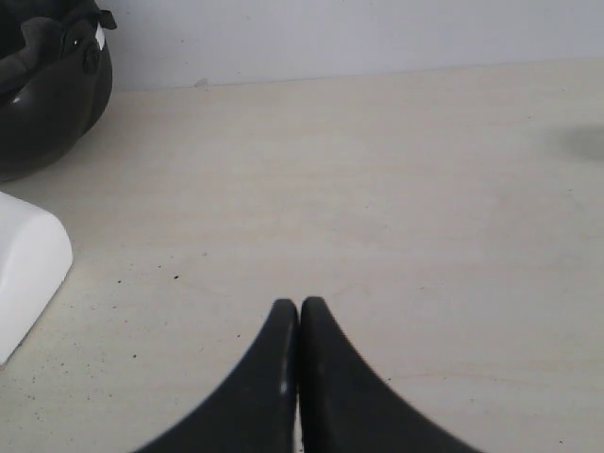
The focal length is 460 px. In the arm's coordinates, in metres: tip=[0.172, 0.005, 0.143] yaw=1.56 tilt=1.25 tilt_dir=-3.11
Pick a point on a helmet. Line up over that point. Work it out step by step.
Helmet: pixel (47, 94)
Spot straight below the gripper: below the image
Gap right in the image ≈ -0.238 m
Gap up in the image ≈ 0.328 m
Image right, in the arm's axes = (cos(yaw), sin(yaw)) = (cos(1.56), sin(1.56)) = (0.011, 1.000)
Image up, in the arm's axes = (-sin(yaw), cos(yaw)) = (-1.000, 0.011)
Move = gap right · image right + gap up · image up = -0.238 · (0.011, 1.000) + 0.328 · (-1.000, 0.011) = (-0.331, -0.234) m
Goal = tip + move = (0.172, 0.005) + (-0.331, -0.234) = (-0.159, -0.229) m
Length of the move = √((-0.331)² + (-0.234)²) = 0.405 m
Lined up before the move (within 0.02 m)? 0.405 ≥ 0.02, so no
